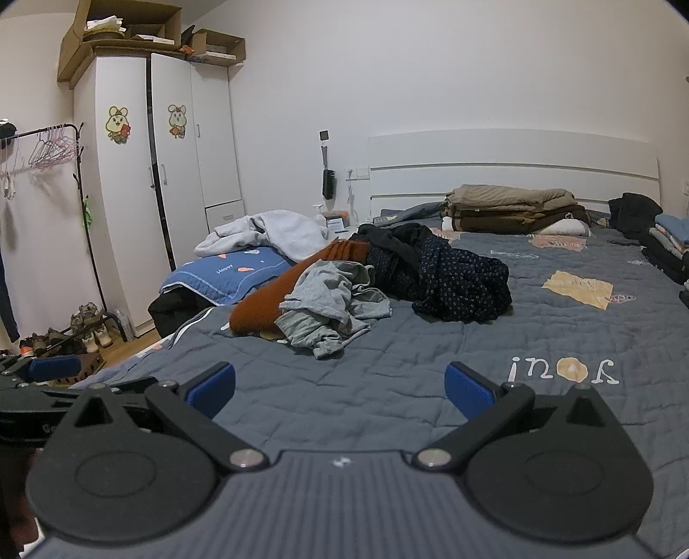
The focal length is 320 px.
Question: The surface at (253, 422) to the surface at (610, 230), how far?
A. 166 cm
B. 332 cm
Answer: A

Question: Is distance camera to the surface at (299, 138) smaller than 300 cm?
A. Yes
B. No
Answer: A

Question: What's the distance from my viewpoint to the surface at (175, 48)?
A. 316 cm
B. 218 cm
C. 104 cm
D. 151 cm
Answer: D

Question: Compare the depth of the surface at (504, 274) and the surface at (610, 230); which is closer to the camera?
A. the surface at (610, 230)
B. the surface at (504, 274)
Answer: B

